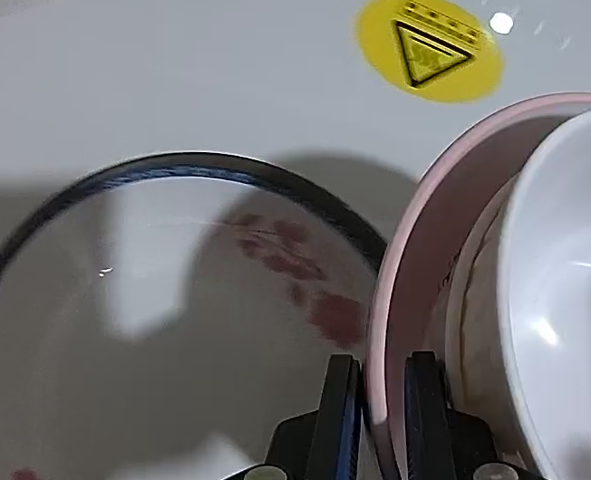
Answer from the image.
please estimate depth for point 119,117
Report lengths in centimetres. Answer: Maybe 28.0 centimetres.
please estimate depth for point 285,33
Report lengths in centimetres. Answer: Maybe 31.8 centimetres.
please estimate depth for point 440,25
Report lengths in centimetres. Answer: Maybe 34.0 centimetres.
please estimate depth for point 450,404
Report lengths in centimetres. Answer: Maybe 10.4 centimetres.
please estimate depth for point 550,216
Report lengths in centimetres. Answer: Maybe 13.2 centimetres.
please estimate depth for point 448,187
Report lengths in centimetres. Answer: Maybe 12.7 centimetres.
